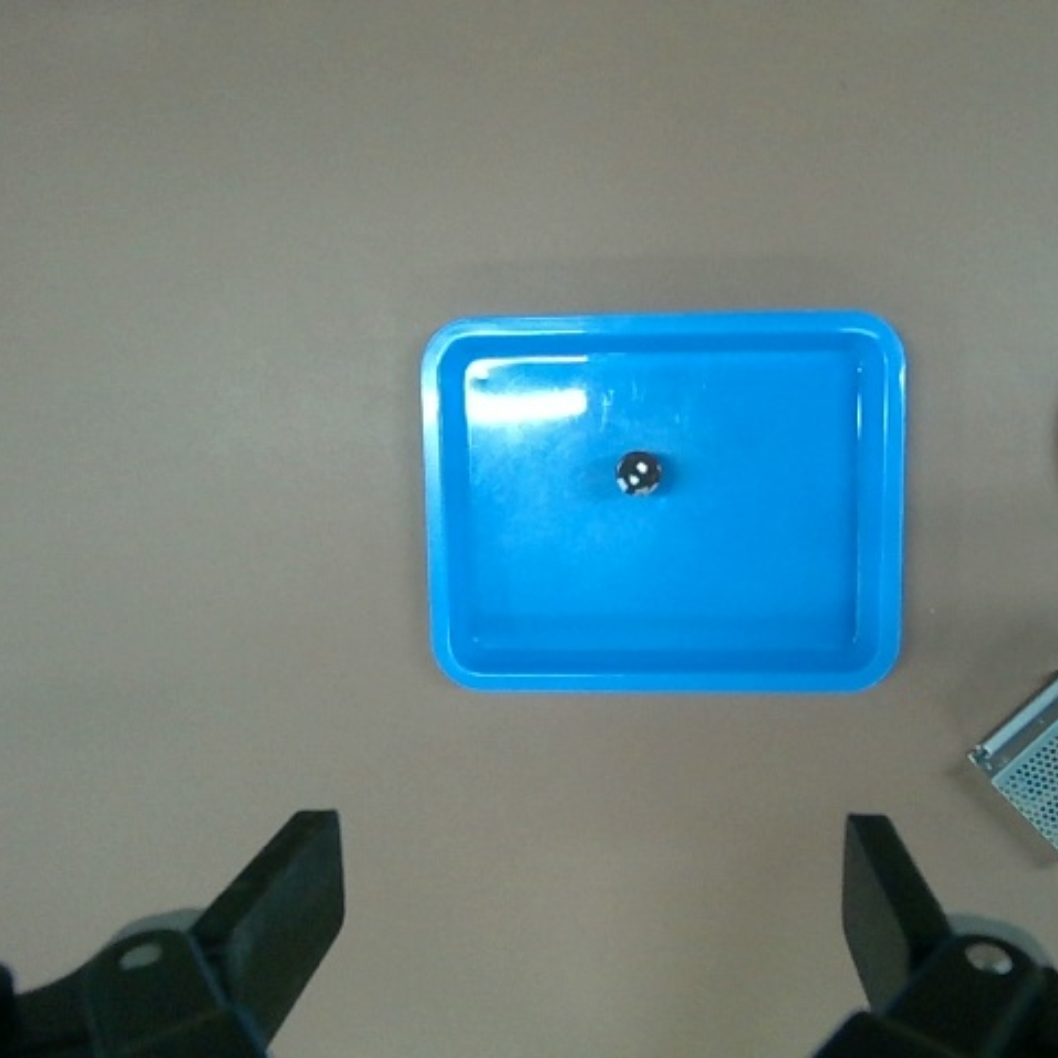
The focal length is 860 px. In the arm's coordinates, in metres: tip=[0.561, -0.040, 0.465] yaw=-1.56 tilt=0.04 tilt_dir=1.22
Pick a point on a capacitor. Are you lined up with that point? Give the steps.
Capacitor: pixel (642, 474)
Spot straight below the gripper: (658, 576)
Offset right in the picture ~ -0.008 m
Offset up in the picture ~ 0.075 m
Picture right, in the arm's axes = (cos(yaw), sin(yaw)) = (cos(-1.56), sin(-1.56)) = (0.011, -1.000)
Picture up, in the arm's axes = (-sin(yaw), cos(yaw)) = (1.000, 0.011)
Move = offset right * picture right + offset up * picture up = -0.008 * (0.011, -1.000) + 0.075 * (1.000, 0.011) = (0.075, 0.009) m
New position = tip + move = (0.561, -0.040) + (0.075, 0.009) = (0.636, -0.031) m
Length of the move = sqrt(0.075**2 + 0.009**2) = 0.076 m
Lined up (within 0.02 m)? 0.076 >= 0.02, so no
